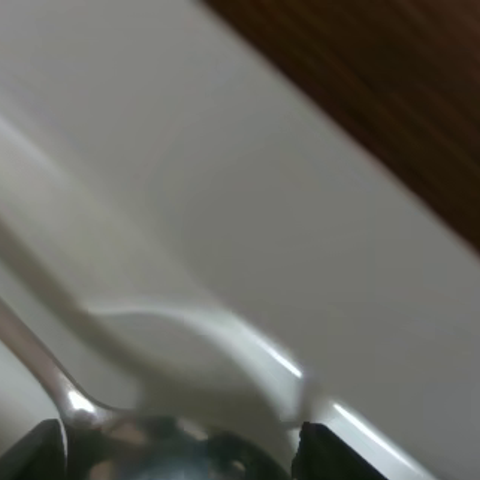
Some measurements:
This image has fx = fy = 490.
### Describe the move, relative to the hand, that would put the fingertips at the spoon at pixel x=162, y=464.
0.003 m to the left, 0.009 m down and 0.004 m forward

